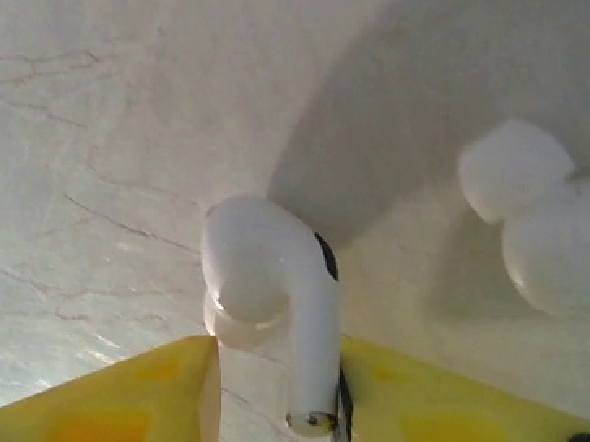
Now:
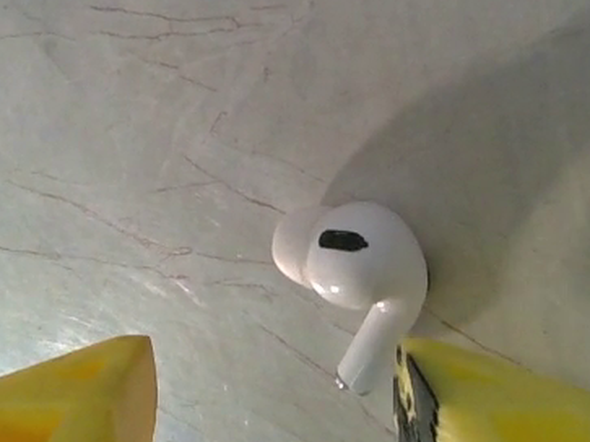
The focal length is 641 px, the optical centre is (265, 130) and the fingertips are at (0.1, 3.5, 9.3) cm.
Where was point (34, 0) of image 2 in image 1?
out of view
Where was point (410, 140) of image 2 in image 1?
[273, 154]
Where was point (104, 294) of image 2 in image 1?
[11, 346]
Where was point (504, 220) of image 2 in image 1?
[369, 222]
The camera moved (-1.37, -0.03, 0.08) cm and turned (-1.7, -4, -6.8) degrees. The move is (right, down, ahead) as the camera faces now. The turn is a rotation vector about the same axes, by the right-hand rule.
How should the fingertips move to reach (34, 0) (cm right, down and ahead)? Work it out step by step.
In image 1: out of view, so can't triangulate
Depth ≈ 12.1 cm
Right of the camera = (x - centre x) × depth / focal length = (34 - 265) × 12.1 / 641 = -4.4 cm
Down from the camera = (y - centre y) × depth / focal length = (0 - 130) × 12.1 / 641 = -2.5 cm
Offset = (right, down, depth) - fingertips = (-4.4, -2.5, 12.1) - (0.1, 3.5, 9.3) = (-4.5, -6.0, 2.8) cm
Would closing now pinch that exact spot? no
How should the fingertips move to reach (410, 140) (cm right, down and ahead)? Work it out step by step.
In image 1: (273, 154)
Lens distortion: small
Corrected for the turn = (273, 154) rotated by (1.7, 4, 6.8) degrees = (316, 138)
Shift in x = 316 - 410 = -94 px
Pixels from centre = 316 - 265 = 51 px
Depth = (focal length × move right - pixels from centre × move ahead) / shift = (641 × (-1.37) - 51 × 0.08) / (-94) = (-878.17 - 4.08) / (-94) = -882.25 / (-94) = 9.4 cm
Right of the camera = (x - centre x) × depth / focal length = (410 - 265) × 9.4 / 641 = 2.1 cm
Down from the camera = (y - centre y) × depth / focal length = (140 - 130) × 9.4 / 641 = 0.1 cm
Offset = (right, down, depth) - fingertips = (2.1, 0.1, 9.4) - (0.1, 3.5, 9.3) = (2.0, -3.4, 0.1) cm
Would closing now pinch that exact spot? no
